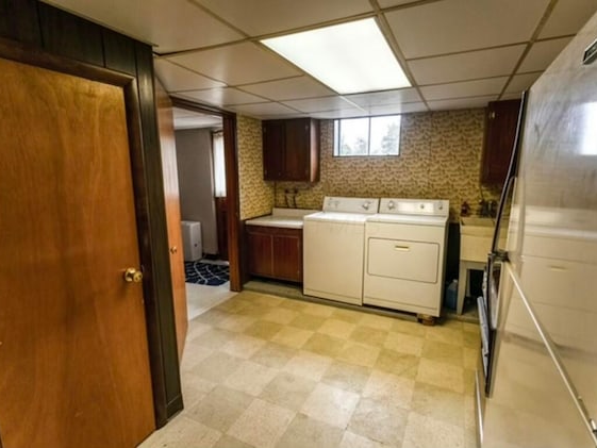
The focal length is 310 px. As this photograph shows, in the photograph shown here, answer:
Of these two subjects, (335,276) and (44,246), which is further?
(335,276)

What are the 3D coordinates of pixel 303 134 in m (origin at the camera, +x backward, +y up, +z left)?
(-3.87, 1.11, -0.07)

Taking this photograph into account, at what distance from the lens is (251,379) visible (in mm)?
2295

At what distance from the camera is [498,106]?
113 inches

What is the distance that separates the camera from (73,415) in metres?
1.44

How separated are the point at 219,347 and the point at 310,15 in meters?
2.51

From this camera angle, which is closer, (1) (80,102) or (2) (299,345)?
(1) (80,102)

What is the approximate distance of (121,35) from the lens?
1528 mm

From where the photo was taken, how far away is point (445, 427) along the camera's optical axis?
1.81m

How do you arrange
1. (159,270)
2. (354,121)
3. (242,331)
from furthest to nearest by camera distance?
(354,121) > (242,331) > (159,270)

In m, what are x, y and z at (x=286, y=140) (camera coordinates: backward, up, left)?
(-3.98, 1.06, 0.14)

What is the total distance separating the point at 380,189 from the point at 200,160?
3009 mm

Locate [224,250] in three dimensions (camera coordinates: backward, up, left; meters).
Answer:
(-5.28, -0.44, 1.24)

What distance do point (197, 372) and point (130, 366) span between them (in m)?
0.79

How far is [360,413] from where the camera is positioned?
1.94 meters

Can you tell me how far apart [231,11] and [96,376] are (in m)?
1.75

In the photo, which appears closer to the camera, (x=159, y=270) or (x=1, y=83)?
(x=1, y=83)

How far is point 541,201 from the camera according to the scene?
767 mm

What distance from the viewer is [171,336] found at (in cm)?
196

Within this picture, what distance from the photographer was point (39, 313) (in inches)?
51.3

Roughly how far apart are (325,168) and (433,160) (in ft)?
4.42

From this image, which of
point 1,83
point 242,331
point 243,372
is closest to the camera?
point 1,83

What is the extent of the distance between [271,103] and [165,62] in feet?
4.23
